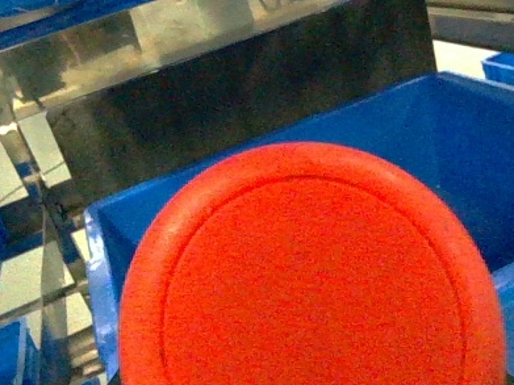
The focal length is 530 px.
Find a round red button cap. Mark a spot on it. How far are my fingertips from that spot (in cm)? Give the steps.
Where the fingertips would meet: at (285, 259), depth ~ 10.0 cm
Round red button cap: at (312, 298), depth ~ 6.6 cm
Forward = object depth - fingertip depth = 6.6 - 10.0 = -3.4 cm
Right of the fingertips ~ 0.0 cm
Down from the fingertips ~ -0.3 cm
Total distance = sqrt(forward**2 + right**2 + down**2) = sqrt((-3.4)**2 + 0.0**2 + (-0.3)**2) = 3.4 cm
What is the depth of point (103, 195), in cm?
61.0
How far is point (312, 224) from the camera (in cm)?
6.6
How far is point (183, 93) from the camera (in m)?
0.61
